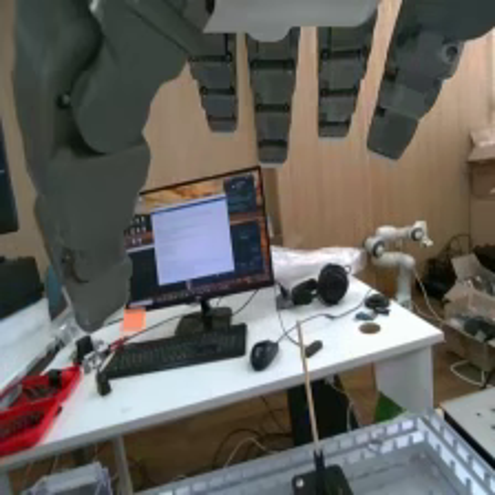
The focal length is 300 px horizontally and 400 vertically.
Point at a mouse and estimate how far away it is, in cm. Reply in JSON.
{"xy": [264, 352], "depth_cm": 79.2}
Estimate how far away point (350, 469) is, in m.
0.405
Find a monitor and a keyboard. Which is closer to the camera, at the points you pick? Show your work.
Monitor: at (202, 241), depth ≈ 105.4 cm
Keyboard: at (180, 352), depth ≈ 90.9 cm
Compare the depths: 90.9 < 105.4
Answer: keyboard
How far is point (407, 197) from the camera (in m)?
2.712
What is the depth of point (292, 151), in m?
2.460
